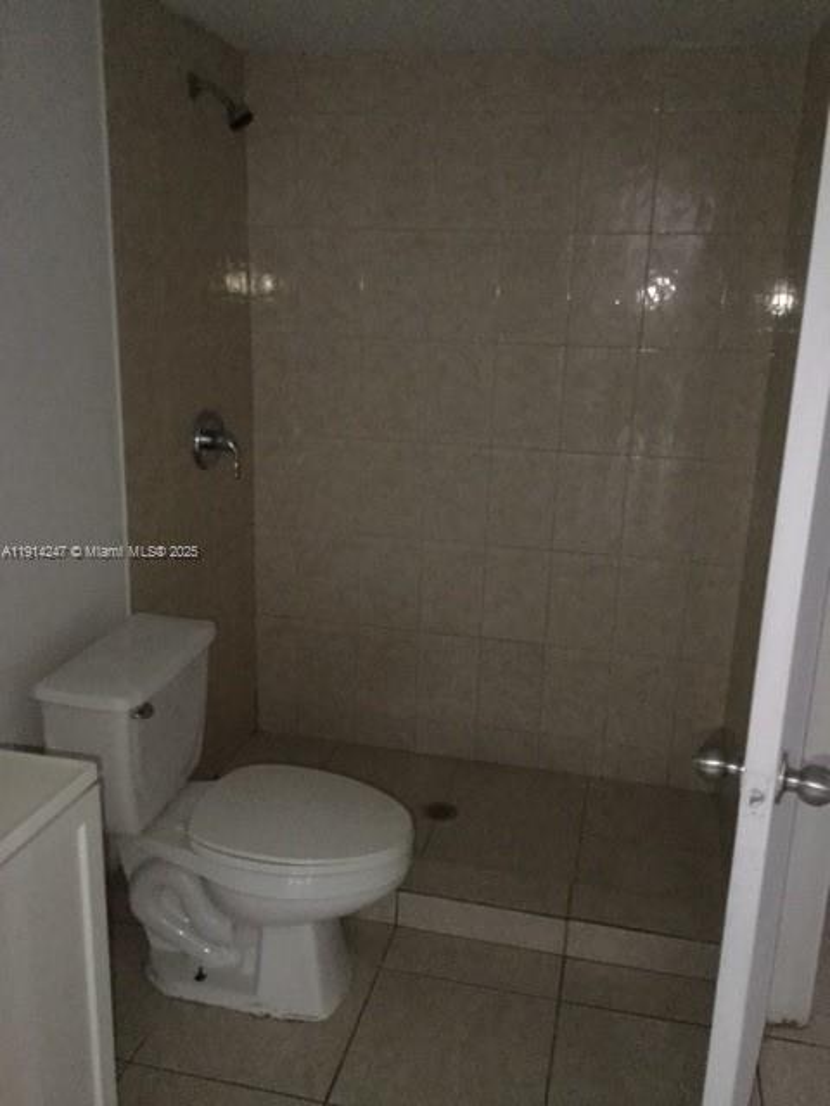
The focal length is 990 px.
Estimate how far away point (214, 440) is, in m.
2.71
